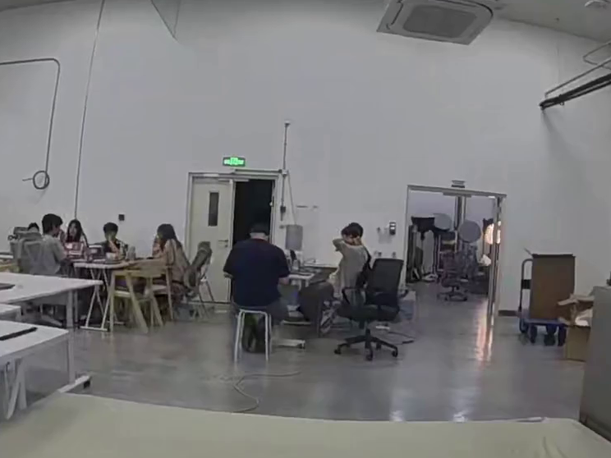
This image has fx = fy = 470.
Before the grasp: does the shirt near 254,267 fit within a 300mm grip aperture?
Nope.
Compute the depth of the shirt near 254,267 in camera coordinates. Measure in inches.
158.6in.
